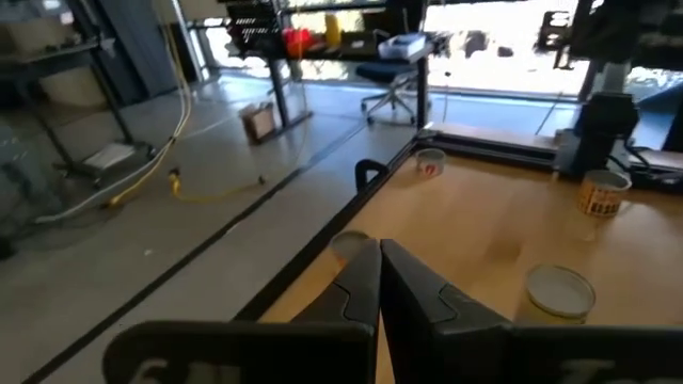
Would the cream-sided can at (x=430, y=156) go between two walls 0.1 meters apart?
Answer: Yes
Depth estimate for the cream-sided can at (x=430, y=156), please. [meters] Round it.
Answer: 0.76 meters
